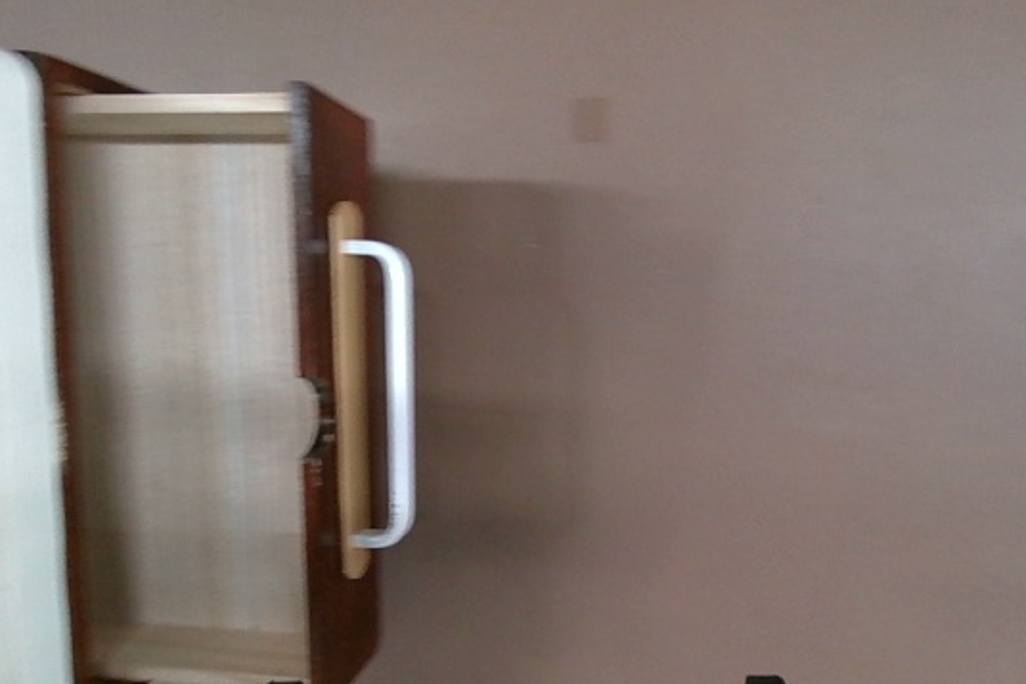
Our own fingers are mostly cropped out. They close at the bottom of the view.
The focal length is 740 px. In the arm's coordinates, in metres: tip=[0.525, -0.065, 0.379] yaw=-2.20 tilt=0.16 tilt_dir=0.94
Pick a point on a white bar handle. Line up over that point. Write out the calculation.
White bar handle: at (399, 273)
Where the gripper would land: (638, 403)
Error right in the image: about -0.119 m
Error up in the image: about 0.090 m
Image right, in the arm's axes = (cos(yaw), sin(yaw)) = (cos(-2.20), sin(-2.20)) = (-0.589, -0.808)
Image up, in the arm's axes = (-sin(yaw), cos(yaw)) = (0.808, -0.589)
Move = error right * image right + error up * image up = -0.119 * (-0.589, -0.808) + 0.090 * (0.808, -0.589) = (0.143, 0.043) m
New position = tip + move = (0.525, -0.065) + (0.143, 0.043) = (0.668, -0.022) m
Length of the move = sqrt(0.143^2 + 0.043^2) = 0.149 m
Lined up before the move (within 0.02 m)? 0.149 >= 0.02, so no
